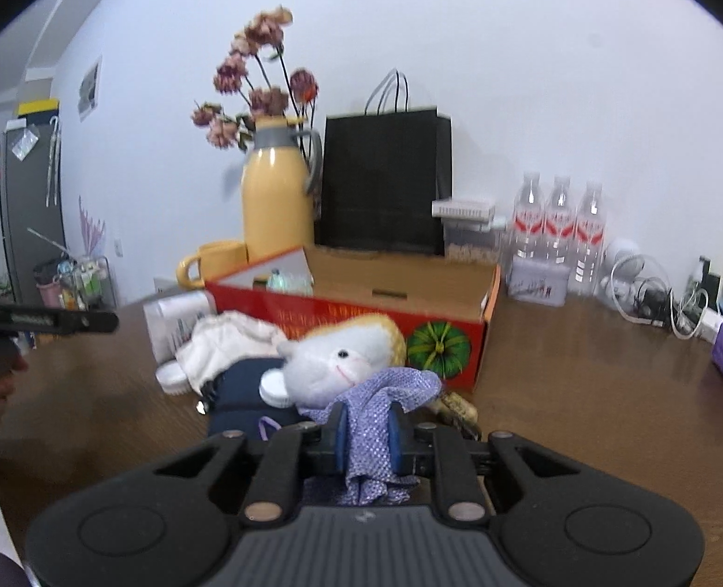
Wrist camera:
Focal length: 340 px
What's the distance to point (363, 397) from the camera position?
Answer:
Around 13.2 centimetres.
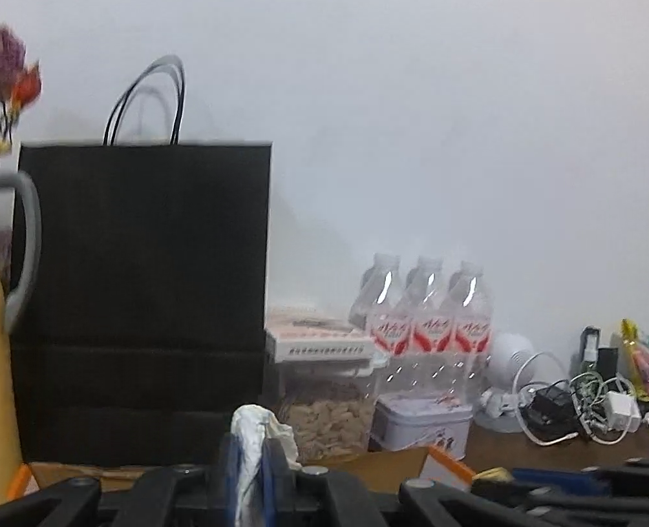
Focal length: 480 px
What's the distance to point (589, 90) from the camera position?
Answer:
Around 72.3 centimetres.
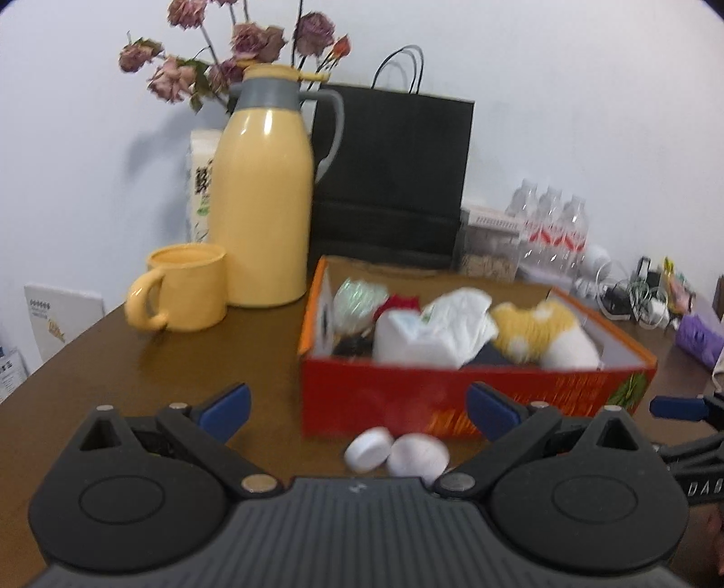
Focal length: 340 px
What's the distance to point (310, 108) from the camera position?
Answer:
Around 55.1 centimetres.
